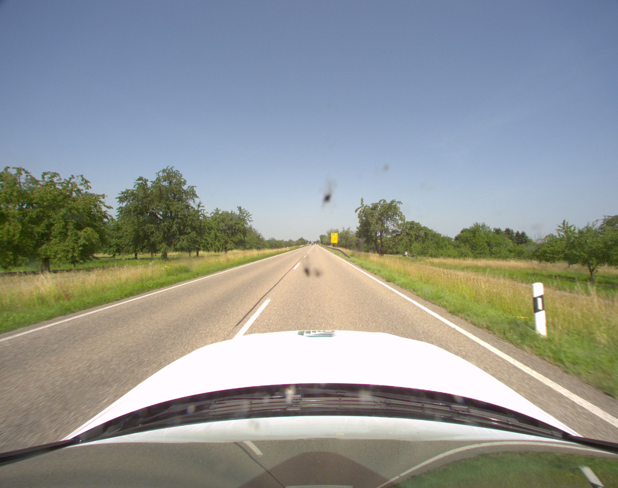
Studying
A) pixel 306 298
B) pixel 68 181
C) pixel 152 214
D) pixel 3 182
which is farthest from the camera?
pixel 152 214

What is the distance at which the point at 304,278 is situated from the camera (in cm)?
997

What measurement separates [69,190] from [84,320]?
19.9 metres

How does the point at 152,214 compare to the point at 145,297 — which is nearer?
the point at 145,297

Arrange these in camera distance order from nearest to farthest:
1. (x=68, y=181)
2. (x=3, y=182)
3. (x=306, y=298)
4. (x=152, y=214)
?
(x=306, y=298)
(x=3, y=182)
(x=68, y=181)
(x=152, y=214)

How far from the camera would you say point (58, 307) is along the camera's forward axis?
5.37 metres

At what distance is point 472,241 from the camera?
73260 mm

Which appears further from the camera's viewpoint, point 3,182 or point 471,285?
point 3,182

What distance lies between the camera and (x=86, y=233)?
16.4 m

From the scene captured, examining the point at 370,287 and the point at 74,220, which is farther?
the point at 74,220

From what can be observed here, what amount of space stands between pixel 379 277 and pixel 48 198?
2143cm

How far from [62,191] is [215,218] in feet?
117

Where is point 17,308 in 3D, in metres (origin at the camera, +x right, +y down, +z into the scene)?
(-7.57, 1.67, 5.92)

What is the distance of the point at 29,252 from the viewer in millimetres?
15871

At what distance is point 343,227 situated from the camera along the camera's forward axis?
64194 mm

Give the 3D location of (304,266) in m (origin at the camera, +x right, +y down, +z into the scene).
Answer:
(-0.63, 1.59, 15.93)

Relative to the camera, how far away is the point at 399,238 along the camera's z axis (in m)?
27.5

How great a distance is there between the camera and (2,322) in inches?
168

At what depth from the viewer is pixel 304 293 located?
697 cm

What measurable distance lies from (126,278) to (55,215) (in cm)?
1187

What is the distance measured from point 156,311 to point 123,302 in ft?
5.61

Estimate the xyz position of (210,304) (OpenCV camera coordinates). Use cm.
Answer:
(-260, 153, 584)

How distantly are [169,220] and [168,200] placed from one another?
436cm
